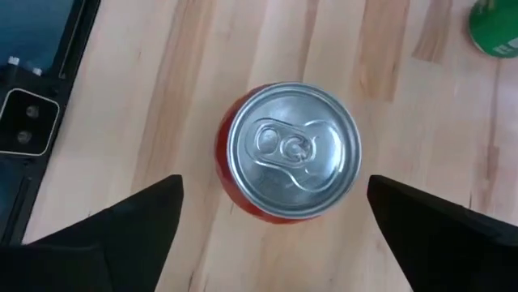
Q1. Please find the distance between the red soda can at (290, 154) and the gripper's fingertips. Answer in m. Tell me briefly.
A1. The separation between the fingertips and the red soda can at (290, 154) measures 0.015 m.

